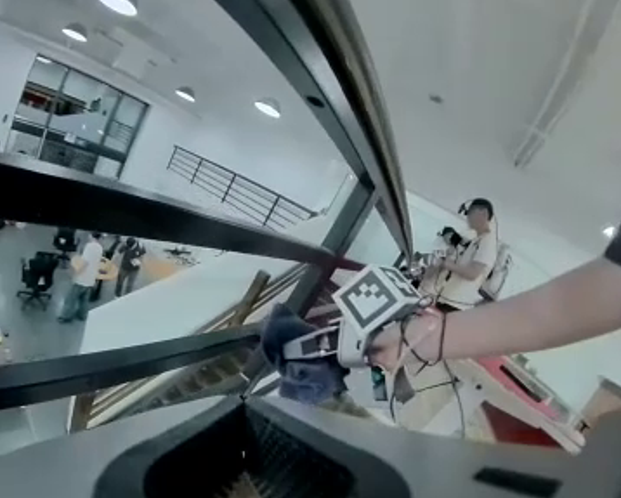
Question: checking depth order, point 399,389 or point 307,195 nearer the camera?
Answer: point 399,389

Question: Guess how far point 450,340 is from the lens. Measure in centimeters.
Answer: 30

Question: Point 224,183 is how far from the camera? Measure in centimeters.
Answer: 668

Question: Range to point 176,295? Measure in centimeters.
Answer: 234

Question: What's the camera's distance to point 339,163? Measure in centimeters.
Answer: 595

